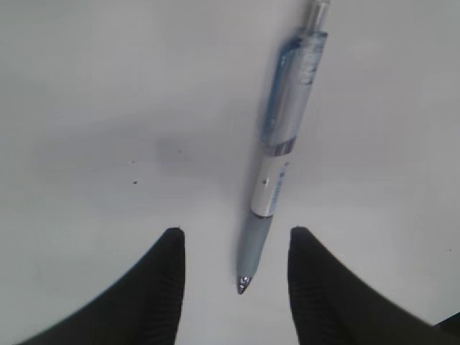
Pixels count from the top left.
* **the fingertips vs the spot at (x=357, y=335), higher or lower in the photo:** higher
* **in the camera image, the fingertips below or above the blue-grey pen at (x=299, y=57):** below
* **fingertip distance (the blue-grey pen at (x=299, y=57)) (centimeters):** 7.7
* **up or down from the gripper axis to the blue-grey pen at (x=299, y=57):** up
